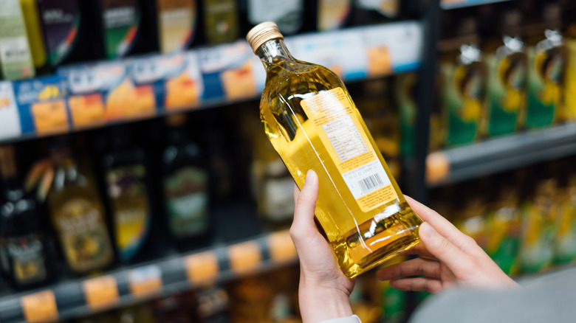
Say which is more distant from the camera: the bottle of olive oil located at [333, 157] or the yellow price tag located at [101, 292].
the yellow price tag

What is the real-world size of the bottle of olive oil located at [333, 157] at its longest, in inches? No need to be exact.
12 in

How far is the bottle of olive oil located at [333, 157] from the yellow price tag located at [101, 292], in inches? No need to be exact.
18 in

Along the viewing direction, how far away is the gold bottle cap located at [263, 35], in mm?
732 mm

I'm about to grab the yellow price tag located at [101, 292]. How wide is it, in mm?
49 mm

